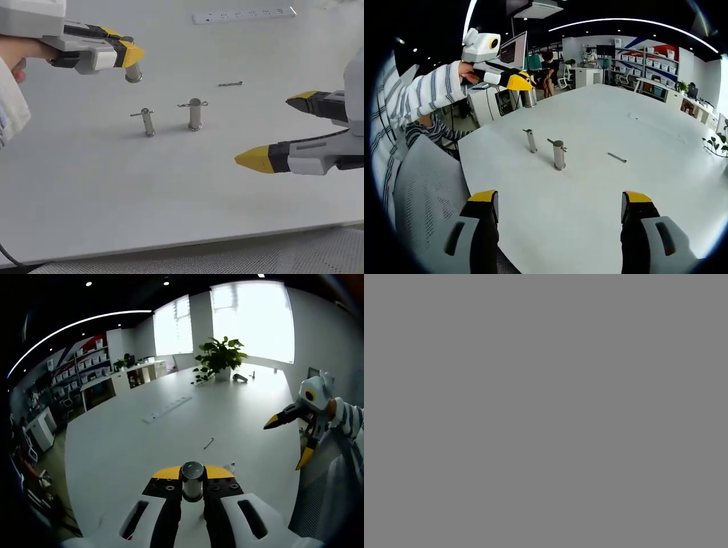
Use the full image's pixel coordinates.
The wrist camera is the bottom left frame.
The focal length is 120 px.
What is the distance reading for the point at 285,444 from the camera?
11.97 inches

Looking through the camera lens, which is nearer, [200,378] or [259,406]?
[259,406]

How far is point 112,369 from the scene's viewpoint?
3.960m

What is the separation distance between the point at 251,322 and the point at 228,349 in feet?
6.125

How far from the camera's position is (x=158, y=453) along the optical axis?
1.121 ft

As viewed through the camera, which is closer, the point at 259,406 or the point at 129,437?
the point at 129,437

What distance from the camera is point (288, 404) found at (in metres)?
0.531

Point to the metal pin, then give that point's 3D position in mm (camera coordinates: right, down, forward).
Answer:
[192, 480], at (1, 55, 90)

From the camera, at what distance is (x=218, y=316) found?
204.8 cm

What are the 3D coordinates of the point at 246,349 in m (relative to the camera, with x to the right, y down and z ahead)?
(1.172, -1.357, 2.087)

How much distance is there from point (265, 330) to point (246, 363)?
0.951 metres

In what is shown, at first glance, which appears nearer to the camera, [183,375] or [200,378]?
[200,378]

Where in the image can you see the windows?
[250,320]

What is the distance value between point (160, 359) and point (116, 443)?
417.6 centimetres

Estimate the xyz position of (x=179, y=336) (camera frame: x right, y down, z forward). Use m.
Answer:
(-0.332, -2.263, 3.026)

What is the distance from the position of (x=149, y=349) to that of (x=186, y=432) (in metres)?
4.700

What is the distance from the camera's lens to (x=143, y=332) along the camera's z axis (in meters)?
3.791

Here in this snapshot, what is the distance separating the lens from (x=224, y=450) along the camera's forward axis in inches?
13.13

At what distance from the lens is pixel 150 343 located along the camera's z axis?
152.37 inches
